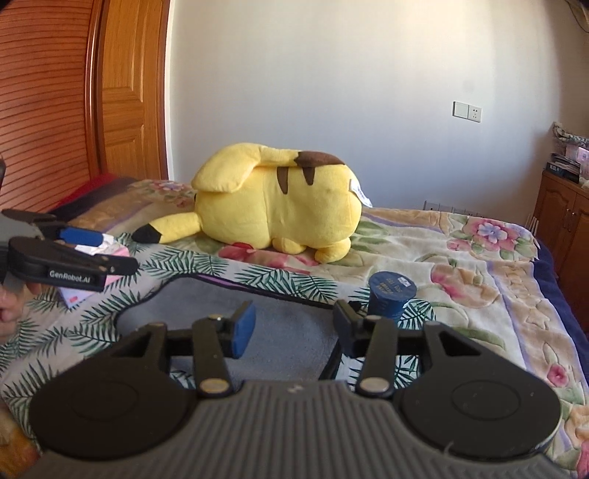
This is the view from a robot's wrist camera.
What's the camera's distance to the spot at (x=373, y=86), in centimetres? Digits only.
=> 125.1
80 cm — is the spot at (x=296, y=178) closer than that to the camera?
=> yes
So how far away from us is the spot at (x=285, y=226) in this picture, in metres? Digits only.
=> 0.568
